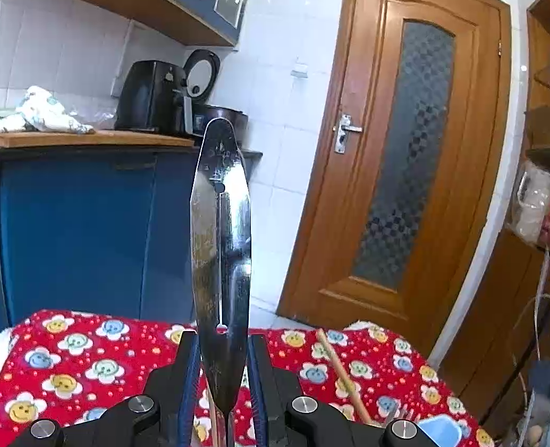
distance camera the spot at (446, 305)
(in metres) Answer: It's roughly 1.405 metres from the lens.
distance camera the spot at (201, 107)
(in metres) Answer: It's roughly 1.320 metres from the lens.
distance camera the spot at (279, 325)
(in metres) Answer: It's roughly 1.570 metres from the lens.
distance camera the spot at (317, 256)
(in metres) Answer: It's roughly 1.537 metres from the lens.
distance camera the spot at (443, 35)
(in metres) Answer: It's roughly 1.202 metres from the lens.
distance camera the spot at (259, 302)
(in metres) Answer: It's roughly 1.684 metres from the lens.
